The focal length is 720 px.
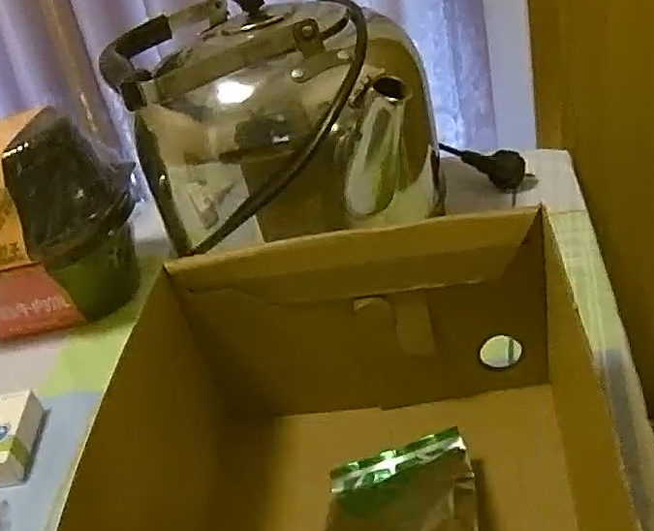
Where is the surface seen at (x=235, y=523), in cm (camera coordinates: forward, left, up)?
(39.9, 5.5, -14.6)

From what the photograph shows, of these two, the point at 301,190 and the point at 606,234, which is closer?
the point at 301,190

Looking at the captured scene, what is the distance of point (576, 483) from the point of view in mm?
348

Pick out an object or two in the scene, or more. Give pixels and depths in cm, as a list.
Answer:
- silver-green foil pouch (420, 490): 33.4 cm
- open cardboard box (371, 325): 40.8 cm

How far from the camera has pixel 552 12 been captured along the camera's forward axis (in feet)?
1.98

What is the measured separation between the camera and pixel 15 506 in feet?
1.49

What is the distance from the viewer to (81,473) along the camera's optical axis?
0.926 ft

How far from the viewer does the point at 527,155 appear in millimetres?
662

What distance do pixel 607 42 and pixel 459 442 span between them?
1.395ft

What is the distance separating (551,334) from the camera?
1.267 feet

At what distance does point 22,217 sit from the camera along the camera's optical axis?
1.708ft

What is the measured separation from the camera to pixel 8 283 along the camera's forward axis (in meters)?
0.56

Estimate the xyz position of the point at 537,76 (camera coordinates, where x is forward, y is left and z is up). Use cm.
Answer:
(63.9, -18.7, 18.1)

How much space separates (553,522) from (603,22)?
17.87 inches

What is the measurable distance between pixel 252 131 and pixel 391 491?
0.818 feet

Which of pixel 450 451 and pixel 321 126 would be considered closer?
pixel 450 451

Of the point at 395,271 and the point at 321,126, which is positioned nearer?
the point at 395,271

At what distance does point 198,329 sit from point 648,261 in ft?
1.73
